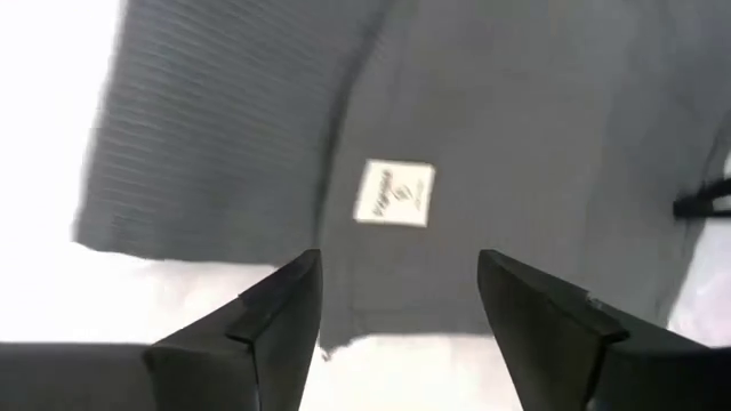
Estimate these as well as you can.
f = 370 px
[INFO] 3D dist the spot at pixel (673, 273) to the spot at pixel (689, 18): 165 mm
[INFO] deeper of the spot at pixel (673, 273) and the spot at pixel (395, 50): the spot at pixel (673, 273)
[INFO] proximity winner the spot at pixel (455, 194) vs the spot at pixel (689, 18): the spot at pixel (455, 194)
